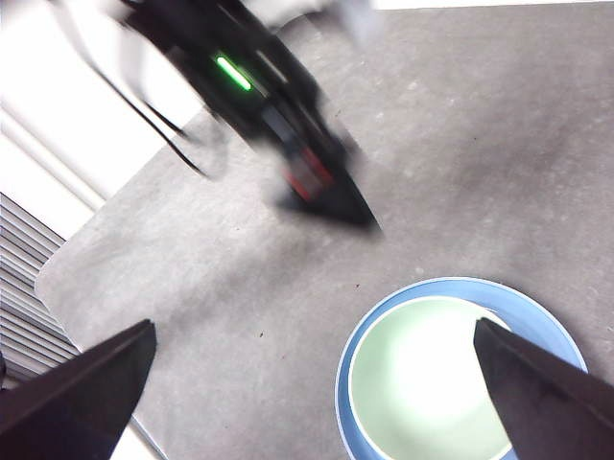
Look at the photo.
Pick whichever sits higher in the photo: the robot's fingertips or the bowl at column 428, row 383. The robot's fingertips are higher in the photo.
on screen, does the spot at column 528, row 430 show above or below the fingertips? The spot at column 528, row 430 appears below the fingertips in the picture.
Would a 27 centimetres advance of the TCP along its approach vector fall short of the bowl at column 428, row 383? No.
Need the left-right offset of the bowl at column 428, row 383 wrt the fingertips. My estimate is 10.0 centimetres right.
